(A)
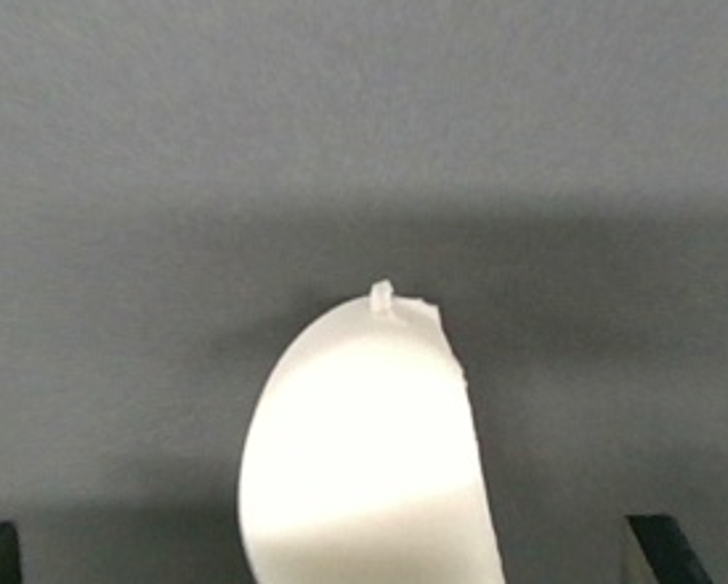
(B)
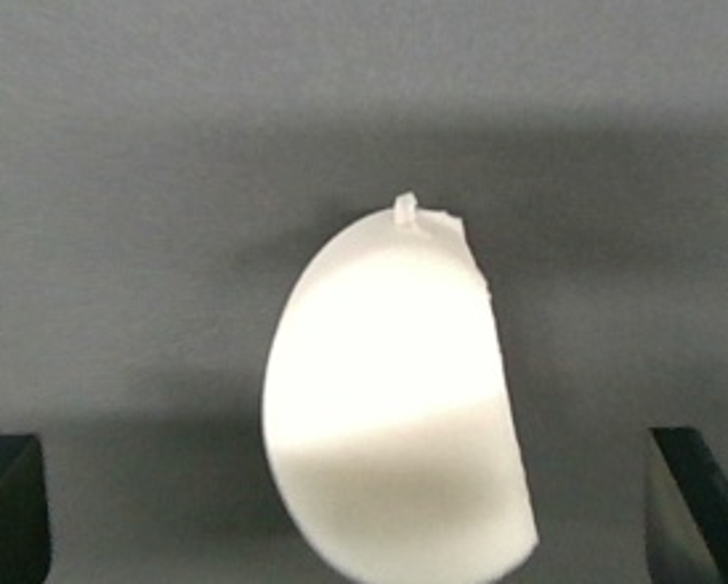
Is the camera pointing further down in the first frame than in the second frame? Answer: no
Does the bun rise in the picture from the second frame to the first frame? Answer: no
